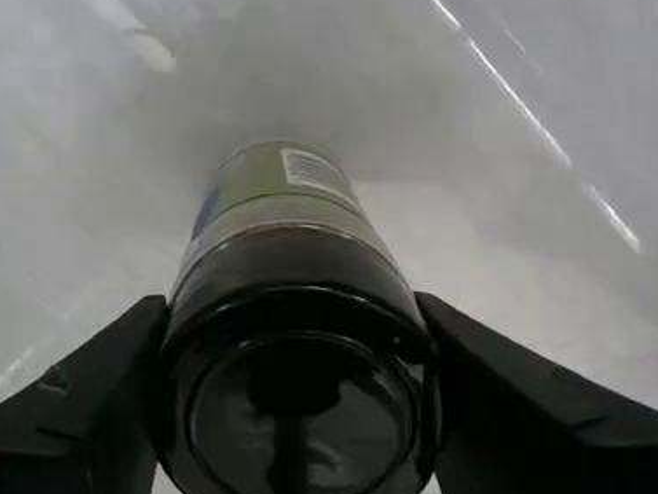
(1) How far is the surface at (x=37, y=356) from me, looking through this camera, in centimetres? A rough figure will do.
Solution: 21 centimetres
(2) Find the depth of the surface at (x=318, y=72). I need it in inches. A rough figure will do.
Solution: 7 inches
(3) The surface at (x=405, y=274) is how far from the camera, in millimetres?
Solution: 204 millimetres
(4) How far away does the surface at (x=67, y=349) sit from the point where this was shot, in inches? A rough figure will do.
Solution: 8 inches
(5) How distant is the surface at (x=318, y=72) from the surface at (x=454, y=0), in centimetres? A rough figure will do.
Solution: 4 centimetres
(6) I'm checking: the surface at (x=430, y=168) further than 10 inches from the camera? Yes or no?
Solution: no
